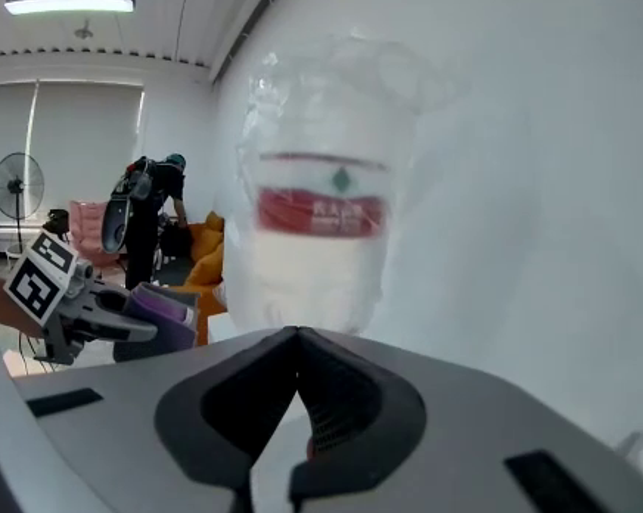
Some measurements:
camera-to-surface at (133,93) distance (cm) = 194
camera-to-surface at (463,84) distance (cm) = 37
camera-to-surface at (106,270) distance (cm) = 211
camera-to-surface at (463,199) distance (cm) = 44
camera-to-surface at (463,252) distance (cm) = 46
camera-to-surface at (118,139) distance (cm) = 207
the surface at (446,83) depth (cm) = 41
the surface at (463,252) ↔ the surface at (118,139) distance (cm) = 381
